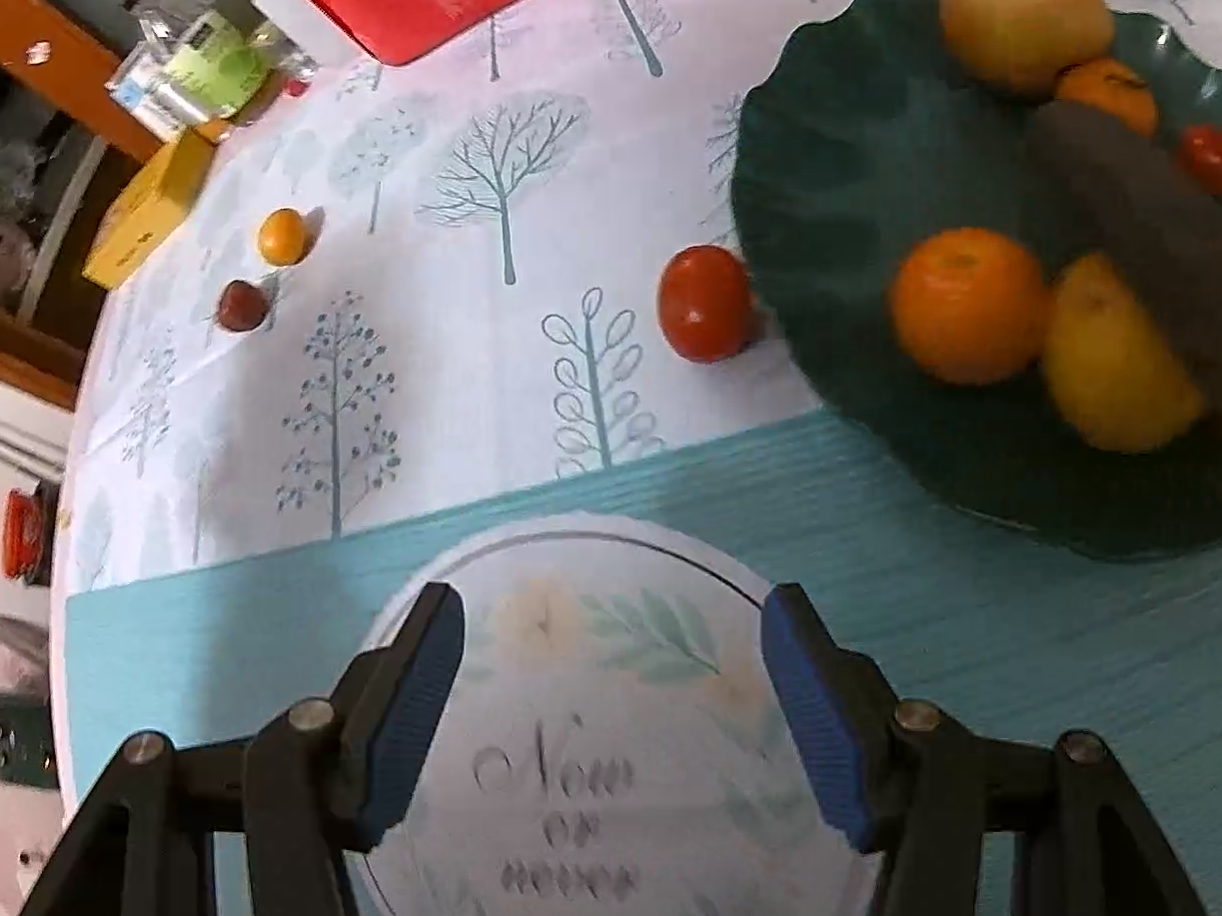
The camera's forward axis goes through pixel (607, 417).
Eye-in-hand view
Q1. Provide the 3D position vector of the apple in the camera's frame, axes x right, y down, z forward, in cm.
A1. (13.7, -13.9, 13.0)

